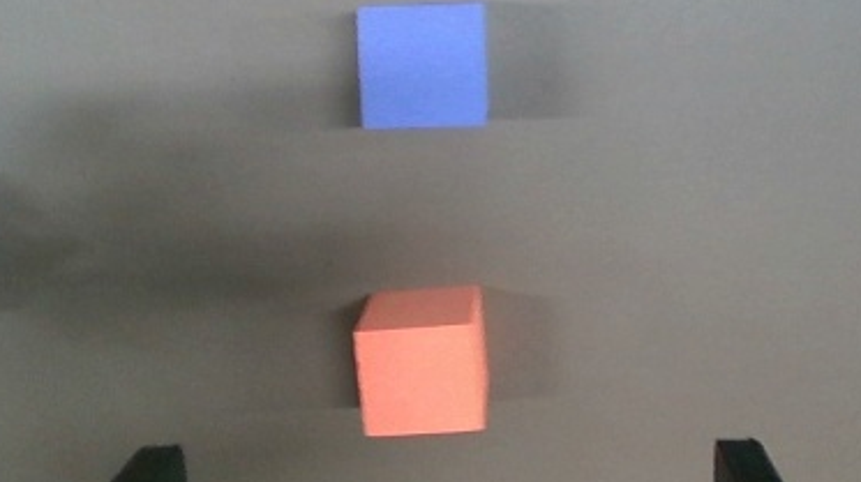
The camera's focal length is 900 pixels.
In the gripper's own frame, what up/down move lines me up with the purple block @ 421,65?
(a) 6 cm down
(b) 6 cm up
b
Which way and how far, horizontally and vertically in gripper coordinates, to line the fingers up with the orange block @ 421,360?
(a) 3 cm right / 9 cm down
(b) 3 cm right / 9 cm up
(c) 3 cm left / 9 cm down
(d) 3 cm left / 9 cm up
c
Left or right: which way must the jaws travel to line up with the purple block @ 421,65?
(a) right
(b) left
b
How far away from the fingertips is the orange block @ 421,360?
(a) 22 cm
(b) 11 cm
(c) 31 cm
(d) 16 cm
c
